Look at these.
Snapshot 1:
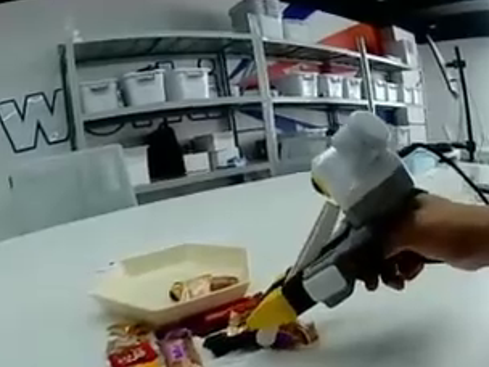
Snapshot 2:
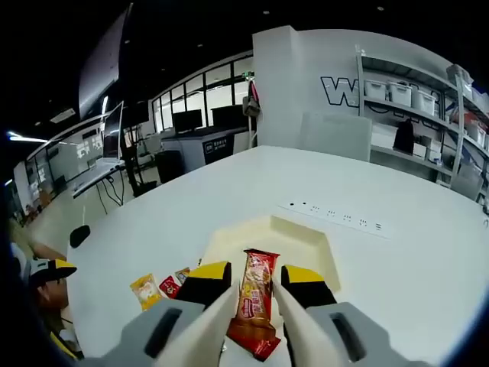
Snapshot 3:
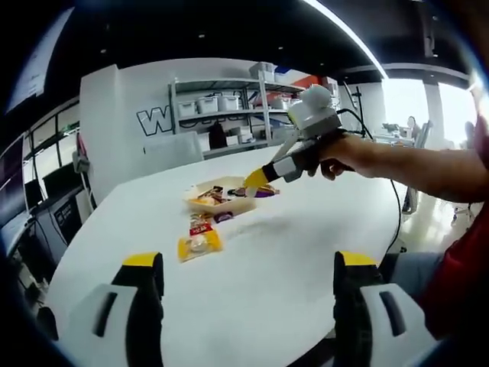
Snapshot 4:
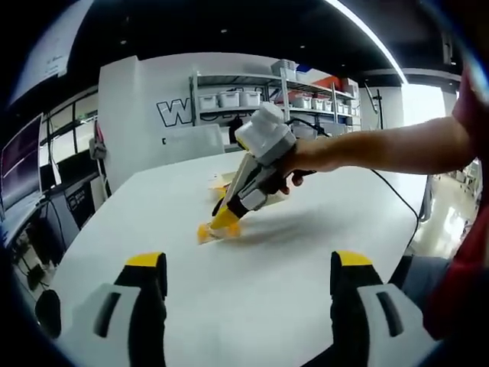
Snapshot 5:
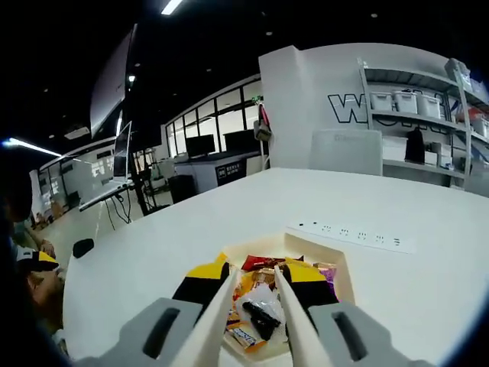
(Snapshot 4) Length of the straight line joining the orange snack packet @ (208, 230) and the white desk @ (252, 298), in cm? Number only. 14
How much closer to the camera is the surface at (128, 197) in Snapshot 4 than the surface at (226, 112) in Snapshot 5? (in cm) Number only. 327
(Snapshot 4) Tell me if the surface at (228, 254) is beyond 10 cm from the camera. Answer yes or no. Yes
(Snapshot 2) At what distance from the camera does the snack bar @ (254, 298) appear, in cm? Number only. 10
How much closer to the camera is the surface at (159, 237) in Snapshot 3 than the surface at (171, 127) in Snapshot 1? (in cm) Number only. 249
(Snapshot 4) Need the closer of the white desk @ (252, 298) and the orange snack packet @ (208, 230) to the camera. white desk
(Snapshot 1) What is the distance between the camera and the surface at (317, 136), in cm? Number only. 270
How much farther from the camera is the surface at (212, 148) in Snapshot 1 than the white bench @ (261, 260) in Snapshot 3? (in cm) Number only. 262
